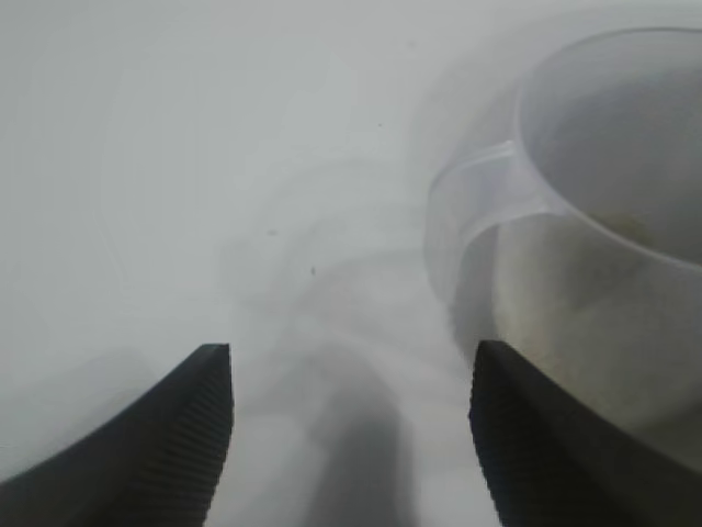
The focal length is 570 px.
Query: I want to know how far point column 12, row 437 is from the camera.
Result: 172 millimetres
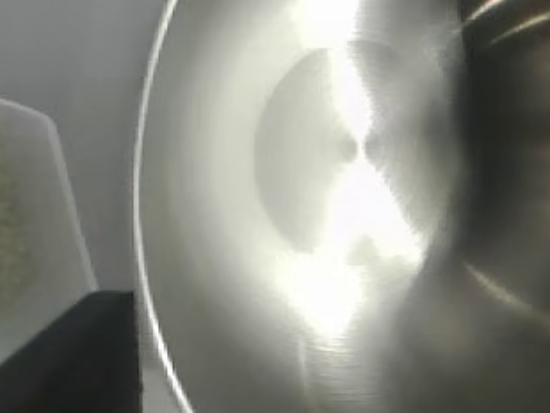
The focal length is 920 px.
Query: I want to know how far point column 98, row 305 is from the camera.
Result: 116 millimetres
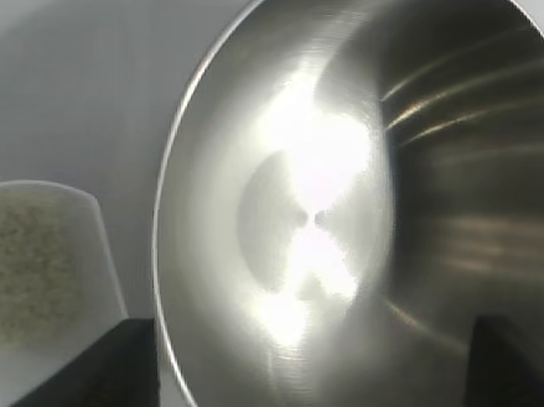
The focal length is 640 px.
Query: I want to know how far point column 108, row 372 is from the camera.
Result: 99 millimetres
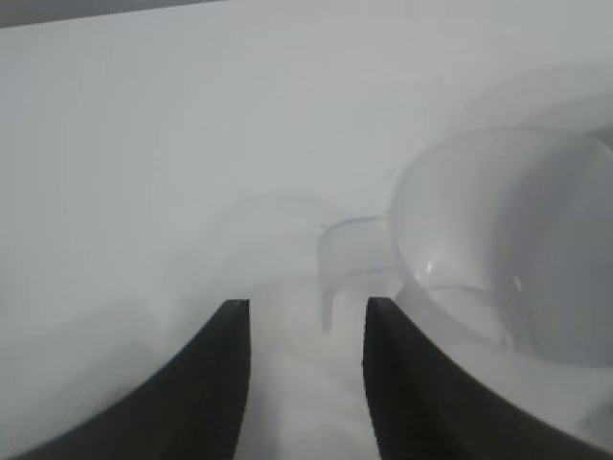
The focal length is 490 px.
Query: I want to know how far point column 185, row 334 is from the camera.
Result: 195 millimetres
